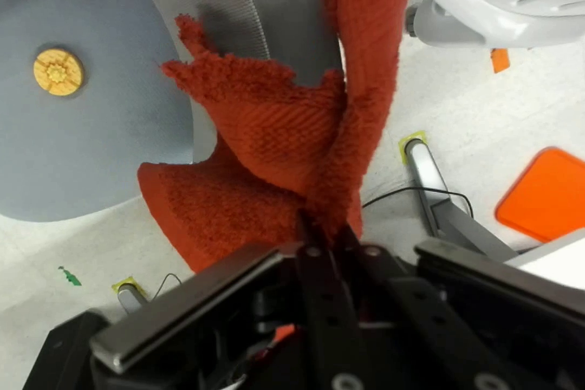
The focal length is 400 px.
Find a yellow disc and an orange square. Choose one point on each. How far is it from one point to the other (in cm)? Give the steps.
Yellow disc: pixel (58, 71), depth ~ 63.8 cm
Orange square: pixel (553, 195), depth ~ 131.6 cm
Difference across the image ~ 131.9 cm
Depth difference = 131.6 - 63.8 = 67.8 cm
Total distance = sqrt(difference across the image**2 + depth difference**2) = sqrt(131.9**2 + 67.8**2) = 148.3 cm
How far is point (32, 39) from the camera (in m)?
0.633
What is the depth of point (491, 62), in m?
1.124
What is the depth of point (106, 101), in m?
0.682
